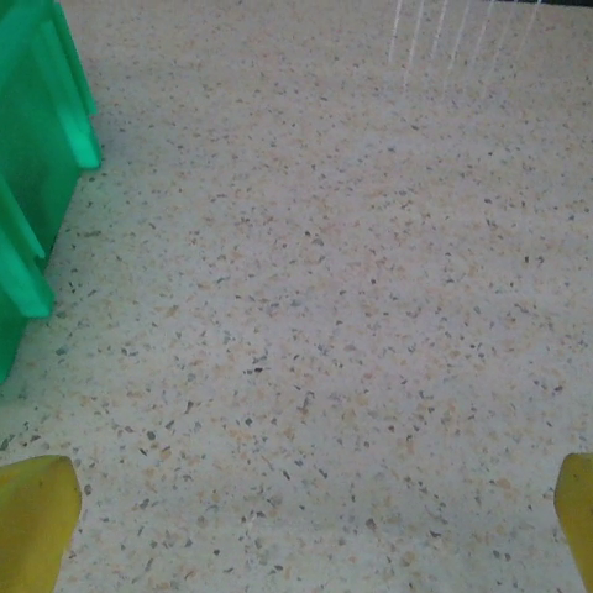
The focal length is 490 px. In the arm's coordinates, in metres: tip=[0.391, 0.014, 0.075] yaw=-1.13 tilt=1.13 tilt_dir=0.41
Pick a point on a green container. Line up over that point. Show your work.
Green container: at (0, 184)
Where the gripper would land: (302, 553)
Gap right in the picture ≈ -0.094 m
Gap up in the picture ≈ 0.089 m
Picture right, in the arm's axes = (cos(yaw), sin(yaw)) = (cos(-1.13), sin(-1.13)) = (0.427, -0.904)
Picture up, in the arm's axes = (-sin(yaw), cos(yaw)) = (0.904, 0.427)
Move = gap right × picture right + gap up × picture up = -0.094 × (0.427, -0.904) + 0.089 × (0.904, 0.427) = (0.040, 0.123) m
Goal = tip + move = (0.391, 0.014) + (0.040, 0.123) = (0.431, 0.137) m
Distance to move = √(0.040² + 0.123²) = 0.129 m
Lined up already (within 0.02 m)? 0.129 ≥ 0.02, so no
